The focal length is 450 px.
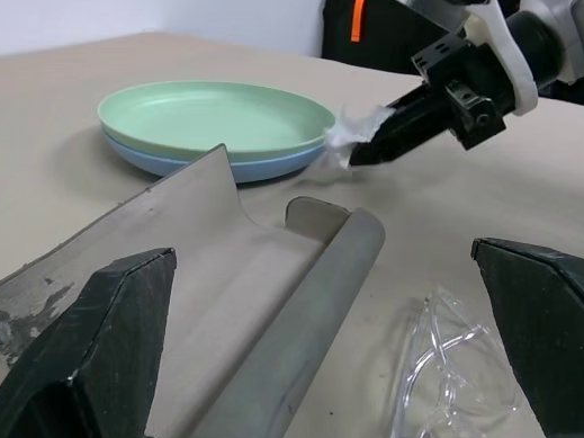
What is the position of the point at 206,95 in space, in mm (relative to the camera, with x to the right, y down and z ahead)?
(-85, -123, 435)

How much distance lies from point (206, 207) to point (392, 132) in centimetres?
13.2

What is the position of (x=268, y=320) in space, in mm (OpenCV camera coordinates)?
(-10, 44, 194)

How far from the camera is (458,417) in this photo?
0.159 metres

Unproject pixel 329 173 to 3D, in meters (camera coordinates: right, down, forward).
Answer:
(0.026, -0.032, 0.317)

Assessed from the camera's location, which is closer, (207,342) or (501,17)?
(207,342)

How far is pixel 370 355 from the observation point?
17.9 cm

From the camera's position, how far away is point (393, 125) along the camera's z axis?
11.04 inches

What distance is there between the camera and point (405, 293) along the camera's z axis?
0.702 ft

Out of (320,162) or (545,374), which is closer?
(545,374)

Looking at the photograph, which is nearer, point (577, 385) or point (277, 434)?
point (577, 385)

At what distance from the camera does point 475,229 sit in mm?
272

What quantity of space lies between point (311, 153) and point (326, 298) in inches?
6.05

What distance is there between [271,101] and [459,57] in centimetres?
20.2

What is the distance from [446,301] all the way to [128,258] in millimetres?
164

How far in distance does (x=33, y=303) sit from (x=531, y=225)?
275 mm

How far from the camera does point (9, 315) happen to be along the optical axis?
5.11 inches

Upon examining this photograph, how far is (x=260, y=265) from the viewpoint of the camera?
0.742 feet

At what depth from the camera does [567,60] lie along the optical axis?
9.44 inches

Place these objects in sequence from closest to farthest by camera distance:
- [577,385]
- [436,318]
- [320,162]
1. [577,385]
2. [436,318]
3. [320,162]

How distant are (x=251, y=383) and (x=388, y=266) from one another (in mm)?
120

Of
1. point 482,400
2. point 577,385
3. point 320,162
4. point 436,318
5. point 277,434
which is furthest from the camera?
point 320,162

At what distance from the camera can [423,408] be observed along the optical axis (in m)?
0.161
